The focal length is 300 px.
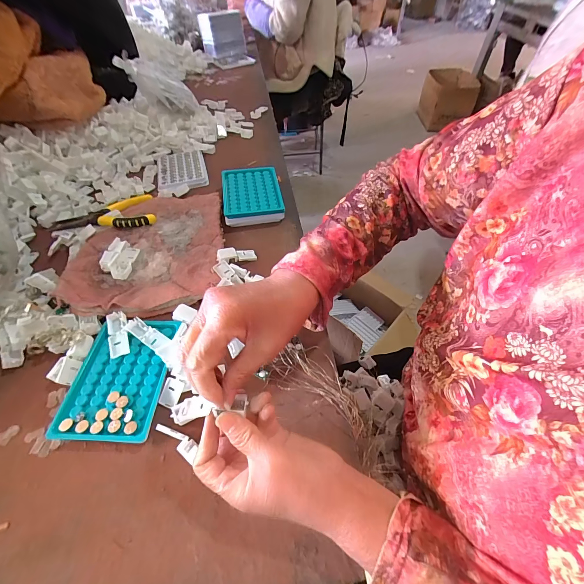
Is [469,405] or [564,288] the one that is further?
[469,405]

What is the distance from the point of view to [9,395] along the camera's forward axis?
32.8cm

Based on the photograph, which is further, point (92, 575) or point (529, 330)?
point (92, 575)

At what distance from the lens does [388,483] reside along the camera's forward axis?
1.125ft

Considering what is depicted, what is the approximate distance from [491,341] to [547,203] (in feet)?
0.324

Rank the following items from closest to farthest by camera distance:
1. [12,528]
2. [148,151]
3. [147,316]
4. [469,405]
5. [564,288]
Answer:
[564,288] < [469,405] < [12,528] < [147,316] < [148,151]

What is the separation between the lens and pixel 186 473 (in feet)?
0.885

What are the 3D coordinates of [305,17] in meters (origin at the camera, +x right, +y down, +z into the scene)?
(0.062, -1.242, 1.371)

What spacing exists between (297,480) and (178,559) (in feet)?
0.404

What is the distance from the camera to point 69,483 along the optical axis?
0.888 ft

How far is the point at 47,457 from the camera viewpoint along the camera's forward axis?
11.26 inches

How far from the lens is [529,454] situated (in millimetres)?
181

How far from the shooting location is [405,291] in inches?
56.22

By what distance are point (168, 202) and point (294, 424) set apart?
420 mm

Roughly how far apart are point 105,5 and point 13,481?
0.813 meters

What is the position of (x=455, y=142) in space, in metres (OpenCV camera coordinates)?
(0.145, -0.132, 0.268)

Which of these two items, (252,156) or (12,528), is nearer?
(12,528)

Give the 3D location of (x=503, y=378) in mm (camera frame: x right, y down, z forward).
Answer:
(139, 57, 199)

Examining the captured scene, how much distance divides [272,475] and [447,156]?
30.0 cm

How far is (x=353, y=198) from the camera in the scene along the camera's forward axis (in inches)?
12.67

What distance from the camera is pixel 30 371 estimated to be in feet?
1.128

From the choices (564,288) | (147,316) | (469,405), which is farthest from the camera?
(147,316)

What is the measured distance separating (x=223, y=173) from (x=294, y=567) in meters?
0.540
